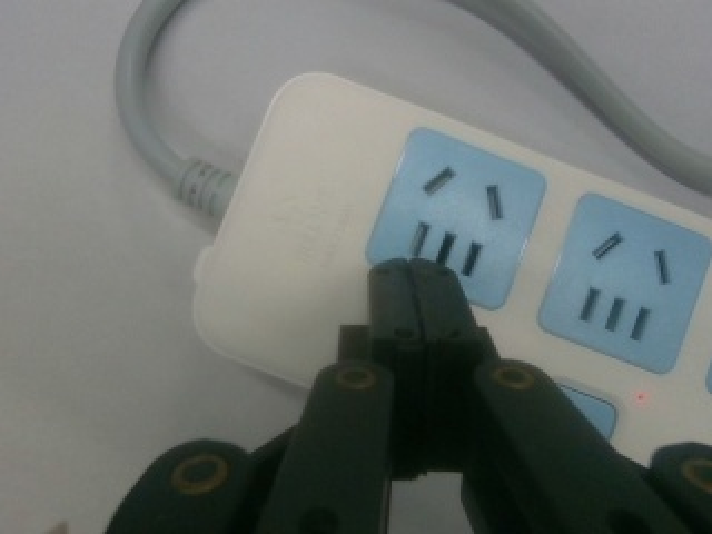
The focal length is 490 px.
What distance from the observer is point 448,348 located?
7.4 centimetres

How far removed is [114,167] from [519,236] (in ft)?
0.367

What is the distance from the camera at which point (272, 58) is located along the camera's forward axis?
5.53 inches

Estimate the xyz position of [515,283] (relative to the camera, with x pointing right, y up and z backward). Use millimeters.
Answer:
(36, -4, -109)

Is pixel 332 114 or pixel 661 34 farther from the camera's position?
pixel 661 34

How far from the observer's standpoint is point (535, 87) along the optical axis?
141 millimetres

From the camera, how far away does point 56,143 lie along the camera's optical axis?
0.138 meters

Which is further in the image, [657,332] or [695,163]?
[695,163]

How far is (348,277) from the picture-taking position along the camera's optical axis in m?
0.109

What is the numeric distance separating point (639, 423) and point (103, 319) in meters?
0.140

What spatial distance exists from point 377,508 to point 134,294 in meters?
0.111

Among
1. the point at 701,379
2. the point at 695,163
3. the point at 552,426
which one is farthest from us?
the point at 695,163

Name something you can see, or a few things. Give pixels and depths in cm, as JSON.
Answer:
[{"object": "power strip", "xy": [317, 234], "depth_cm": 11.0}]

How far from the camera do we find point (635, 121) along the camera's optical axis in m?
0.136

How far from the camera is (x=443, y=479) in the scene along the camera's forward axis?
0.444ft

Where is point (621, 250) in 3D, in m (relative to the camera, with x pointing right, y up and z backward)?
(0.061, 0.004, -0.110)

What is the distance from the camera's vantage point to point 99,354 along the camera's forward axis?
13.6cm

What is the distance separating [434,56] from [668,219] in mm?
77
